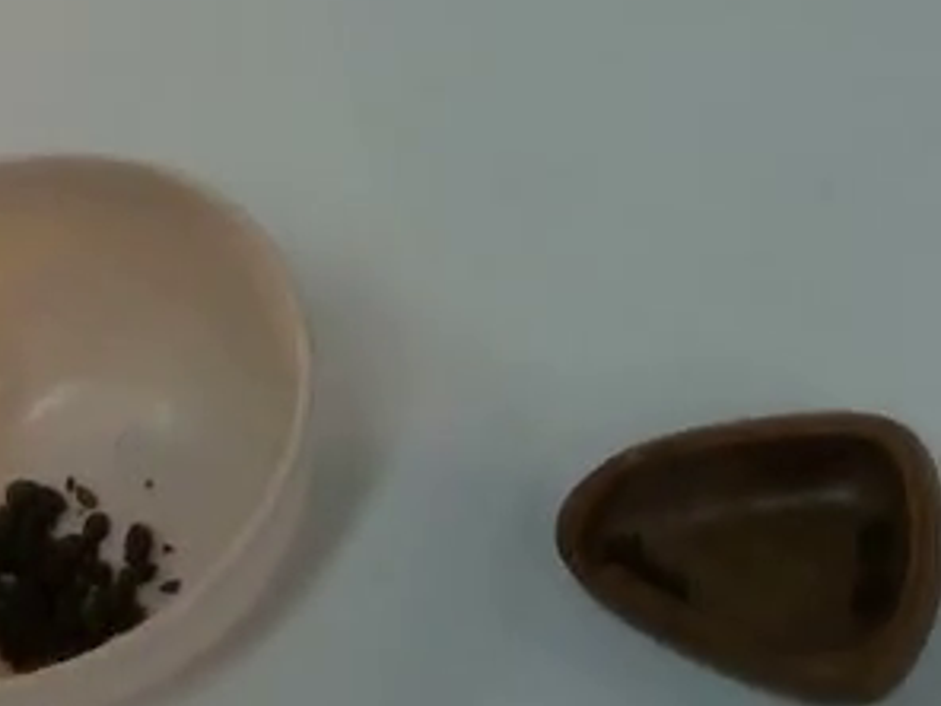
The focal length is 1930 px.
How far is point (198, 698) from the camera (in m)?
0.490
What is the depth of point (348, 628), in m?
0.495
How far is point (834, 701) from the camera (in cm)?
46.4
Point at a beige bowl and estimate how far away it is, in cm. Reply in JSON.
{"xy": [49, 322], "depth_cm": 52.2}
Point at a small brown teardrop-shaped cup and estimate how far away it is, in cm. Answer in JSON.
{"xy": [777, 545], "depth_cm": 48.7}
